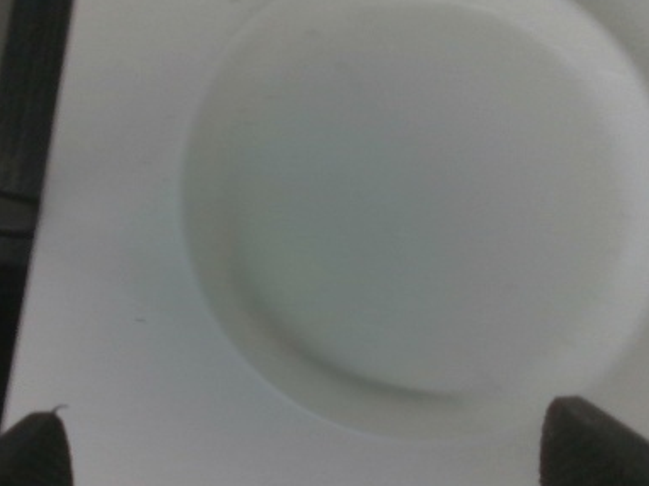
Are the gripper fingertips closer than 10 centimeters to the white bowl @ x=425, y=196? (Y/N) N
